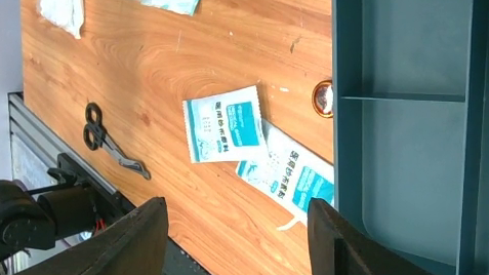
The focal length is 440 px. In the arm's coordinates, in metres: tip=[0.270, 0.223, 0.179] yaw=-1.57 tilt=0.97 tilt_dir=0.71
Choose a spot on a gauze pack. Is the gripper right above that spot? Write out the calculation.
Gauze pack: at (223, 115)
Going straight down, the gripper lands at: (428, 144)
Error right in the picture ~ -0.175 m
Error up in the picture ~ 0.003 m
Picture right, in the arm's axes = (cos(yaw), sin(yaw)) = (cos(-1.57), sin(-1.57)) = (0.001, -1.000)
Picture up, in the arm's axes = (-sin(yaw), cos(yaw)) = (1.000, 0.001)
Move = error right * picture right + error up * picture up = -0.175 * (0.001, -1.000) + 0.003 * (1.000, 0.001) = (0.003, 0.175) m
Target = tip + move = (0.270, 0.223) + (0.003, 0.175) = (0.273, 0.398) m
Length of the move = sqrt(0.003**2 + 0.175**2) = 0.175 m
Lined up (within 0.02 m)? 0.175 >= 0.02, so no
